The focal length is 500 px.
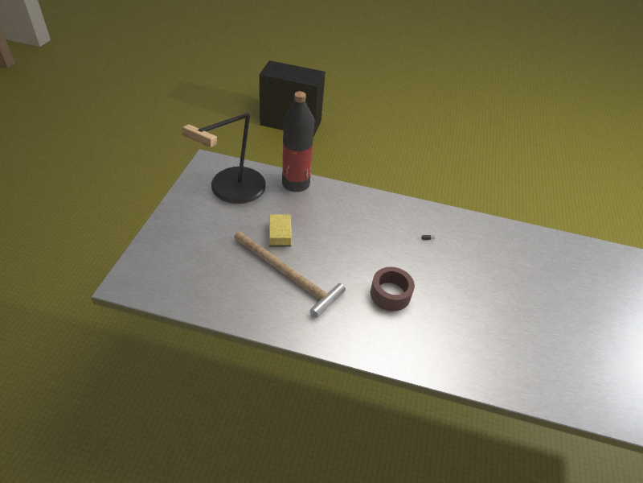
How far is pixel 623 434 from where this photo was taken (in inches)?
43.09

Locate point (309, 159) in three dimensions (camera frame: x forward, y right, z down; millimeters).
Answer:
(1489, -37, -241)

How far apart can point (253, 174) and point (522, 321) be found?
2.894ft

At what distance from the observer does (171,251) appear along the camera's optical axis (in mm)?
1356

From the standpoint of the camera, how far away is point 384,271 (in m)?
1.299

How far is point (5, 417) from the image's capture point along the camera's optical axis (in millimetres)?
1637

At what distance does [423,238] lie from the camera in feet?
4.761

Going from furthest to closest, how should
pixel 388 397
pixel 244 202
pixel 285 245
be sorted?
pixel 388 397 → pixel 244 202 → pixel 285 245

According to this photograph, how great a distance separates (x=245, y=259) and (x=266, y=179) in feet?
1.118

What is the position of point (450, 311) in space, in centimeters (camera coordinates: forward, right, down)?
(128.8, 33.0, 17.8)

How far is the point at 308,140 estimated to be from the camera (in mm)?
1432

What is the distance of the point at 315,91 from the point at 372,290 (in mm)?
1622

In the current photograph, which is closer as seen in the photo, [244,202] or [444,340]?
[444,340]

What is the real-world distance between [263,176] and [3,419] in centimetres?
115.2

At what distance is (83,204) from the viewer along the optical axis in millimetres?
2327

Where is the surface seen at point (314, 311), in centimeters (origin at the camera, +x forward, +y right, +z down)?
(122.8, -1.7, 17.0)

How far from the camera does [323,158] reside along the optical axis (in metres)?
2.696

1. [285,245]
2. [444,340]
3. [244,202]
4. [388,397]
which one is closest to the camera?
[444,340]

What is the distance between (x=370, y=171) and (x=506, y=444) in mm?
1464

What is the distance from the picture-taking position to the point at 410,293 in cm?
125.7

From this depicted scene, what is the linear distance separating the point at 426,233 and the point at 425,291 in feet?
0.715

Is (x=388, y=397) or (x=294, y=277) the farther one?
(x=388, y=397)
